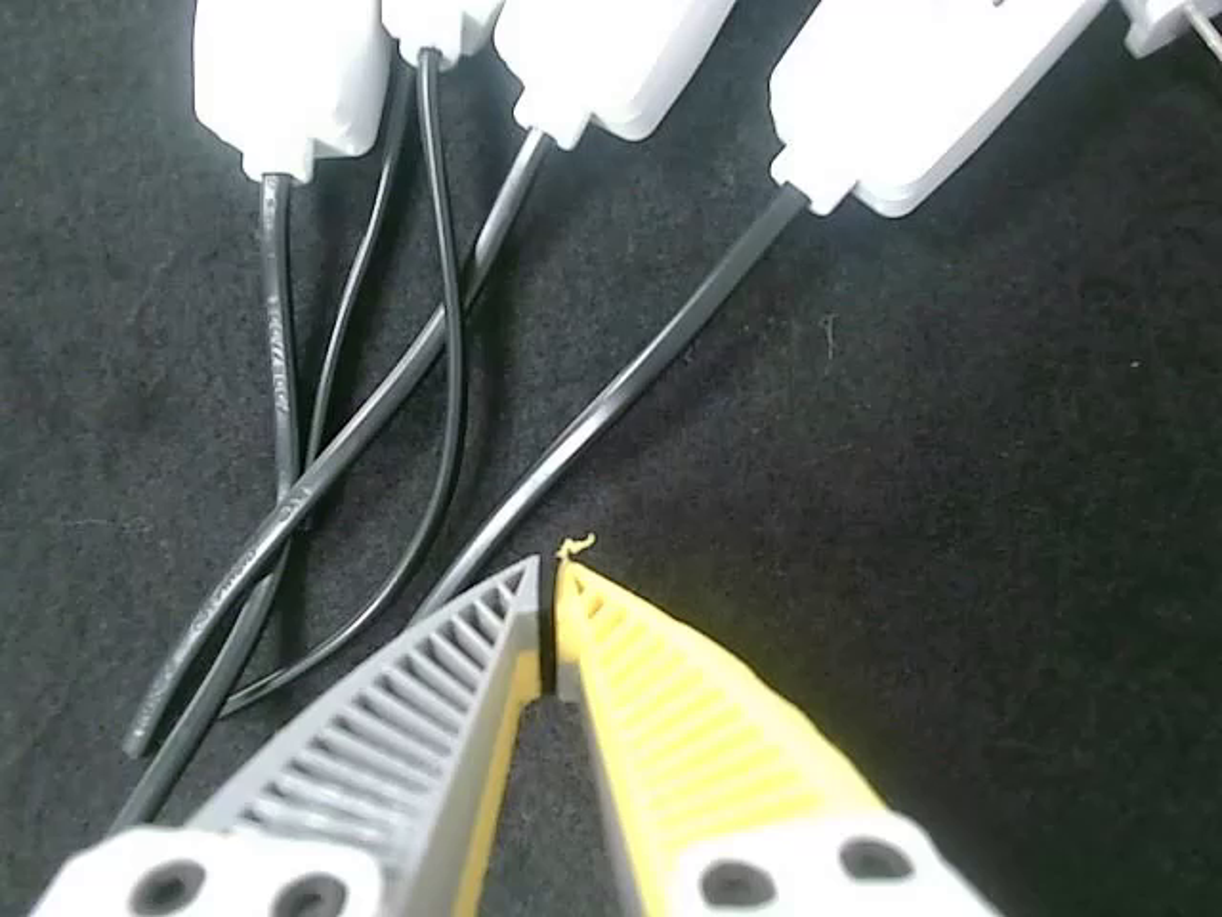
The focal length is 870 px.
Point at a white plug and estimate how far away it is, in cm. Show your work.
Location: (291, 71)
Edges: (195, 90), (384, 90)
Span in pixels = 384 - 195 = 189 px
True span: about 3.2 cm
Depth = focal length * true span / span in pixels = 870 * 3.2 / 189 = 14.7 cm
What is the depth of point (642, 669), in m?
0.105
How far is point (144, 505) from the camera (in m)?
0.165
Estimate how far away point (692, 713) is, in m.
0.097
